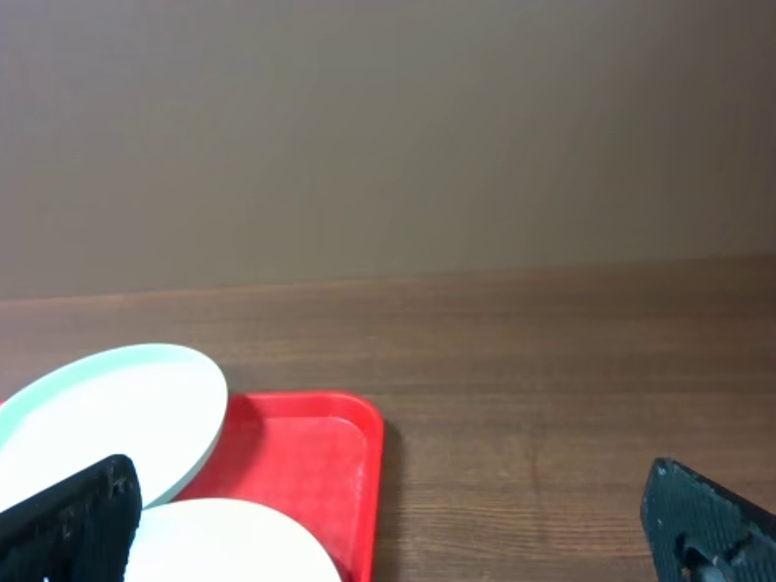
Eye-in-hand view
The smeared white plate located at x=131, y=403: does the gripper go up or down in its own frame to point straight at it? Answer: In gripper coordinates, the vertical direction toward the smeared white plate located at x=131, y=403 is down.
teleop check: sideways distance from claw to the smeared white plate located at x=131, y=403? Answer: 8.2 inches left to line up with the smeared white plate located at x=131, y=403.
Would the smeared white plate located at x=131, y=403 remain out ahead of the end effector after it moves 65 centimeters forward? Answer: No
